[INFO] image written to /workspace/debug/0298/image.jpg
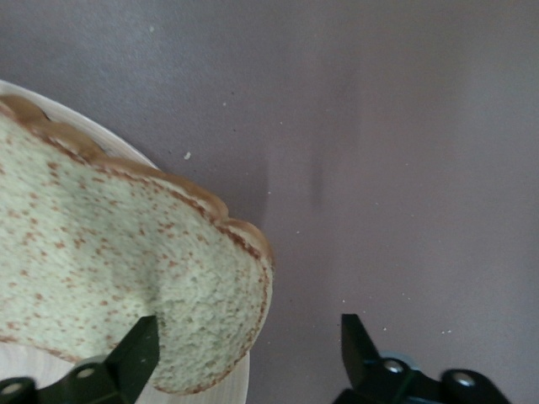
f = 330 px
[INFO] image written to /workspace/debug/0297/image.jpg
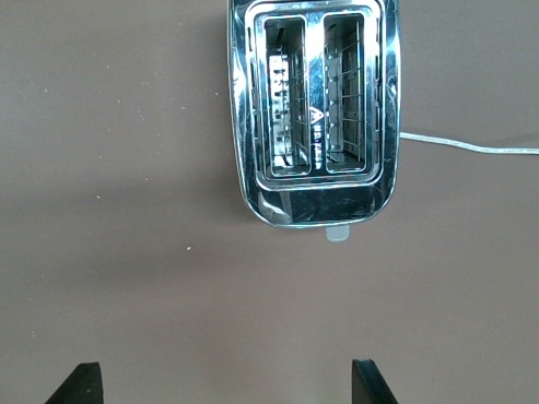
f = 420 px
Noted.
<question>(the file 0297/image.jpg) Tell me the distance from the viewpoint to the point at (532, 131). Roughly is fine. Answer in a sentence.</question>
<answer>The distance from the camera to the point at (532, 131) is 0.58 meters.</answer>
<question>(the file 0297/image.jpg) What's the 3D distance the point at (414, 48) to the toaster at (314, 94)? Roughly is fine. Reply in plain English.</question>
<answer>Straight-line distance, the point at (414, 48) to the toaster at (314, 94): 0.24 meters.</answer>
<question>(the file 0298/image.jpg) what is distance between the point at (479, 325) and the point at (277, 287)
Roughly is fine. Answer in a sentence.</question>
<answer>The vector from the point at (479, 325) to the point at (277, 287) has a length of 0.18 meters.</answer>
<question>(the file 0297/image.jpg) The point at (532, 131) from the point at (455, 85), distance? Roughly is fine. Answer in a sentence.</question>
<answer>As the crow flies, the point at (532, 131) to the point at (455, 85) is 0.13 meters.</answer>
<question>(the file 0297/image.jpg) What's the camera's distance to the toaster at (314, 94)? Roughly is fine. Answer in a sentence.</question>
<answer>The toaster at (314, 94) has a depth from the camera of 0.39 meters.</answer>
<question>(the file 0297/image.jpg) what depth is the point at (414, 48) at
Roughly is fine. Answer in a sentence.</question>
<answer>The point at (414, 48) appears at a camera distance of 0.55 meters.</answer>
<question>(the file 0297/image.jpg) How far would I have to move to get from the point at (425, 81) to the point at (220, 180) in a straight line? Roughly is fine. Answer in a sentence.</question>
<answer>Between the point at (425, 81) and the point at (220, 180), the distance is 0.30 meters.</answer>
